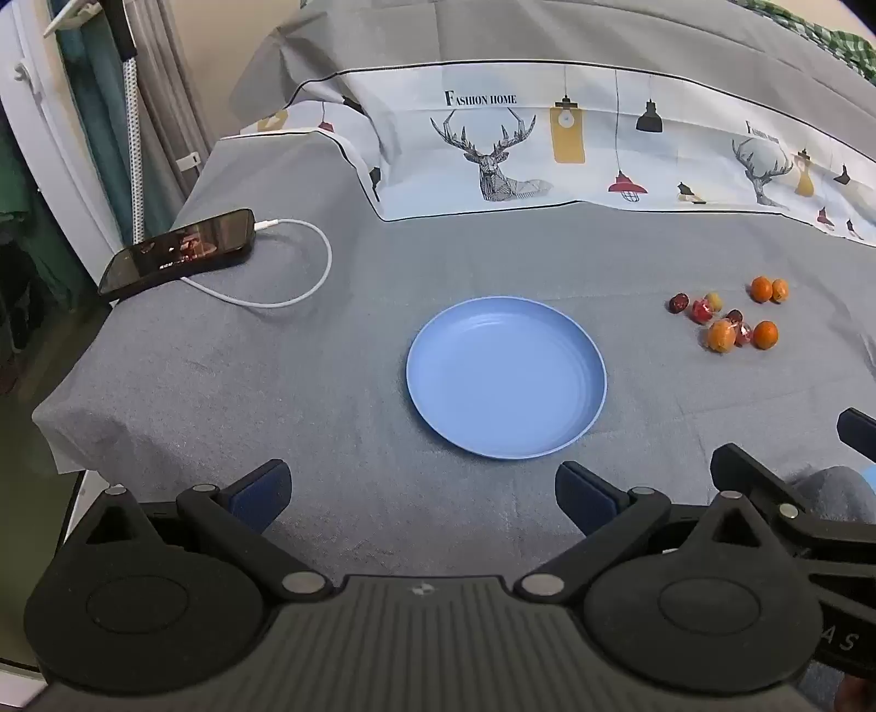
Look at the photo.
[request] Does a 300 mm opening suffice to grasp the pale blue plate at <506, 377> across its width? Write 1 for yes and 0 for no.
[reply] 1
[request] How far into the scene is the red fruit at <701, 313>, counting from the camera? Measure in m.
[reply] 0.435 m
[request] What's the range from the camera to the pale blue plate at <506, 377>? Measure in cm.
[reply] 41.0 cm
